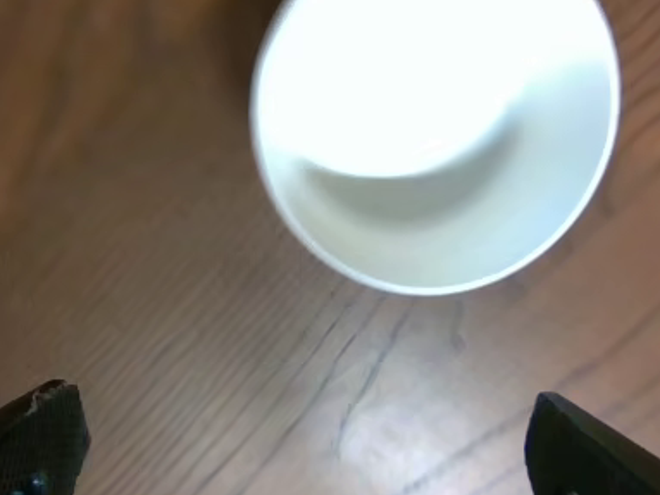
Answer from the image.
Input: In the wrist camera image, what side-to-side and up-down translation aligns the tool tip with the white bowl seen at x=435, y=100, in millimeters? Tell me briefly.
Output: Just 52 millimetres to the right and 26 millimetres up.
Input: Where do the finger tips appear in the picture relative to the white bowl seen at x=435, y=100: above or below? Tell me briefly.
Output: In the picture, the finger tips are below the white bowl seen at x=435, y=100.
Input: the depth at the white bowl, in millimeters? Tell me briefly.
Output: 216 millimetres or so.
